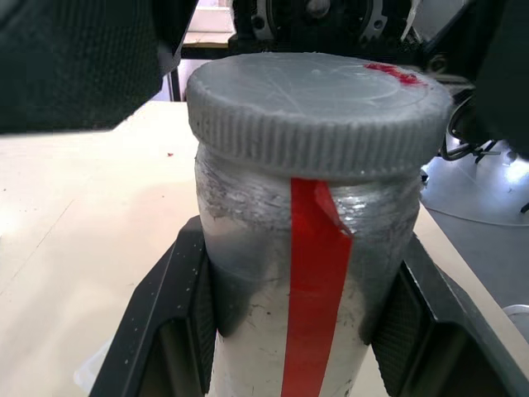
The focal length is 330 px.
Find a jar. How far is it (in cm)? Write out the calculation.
Position in the image: (307, 274)
Opposite edges: (202, 225), (412, 225)
Size in the image = 412 − 202 = 210 px
Actual size ≈ 4.0 cm
Depth = focal length × actual size / size in the image = 330 × 4.0 / 210 = 6.3 cm
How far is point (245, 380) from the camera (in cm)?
7.8
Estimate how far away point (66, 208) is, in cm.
33.8
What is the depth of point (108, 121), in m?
0.06
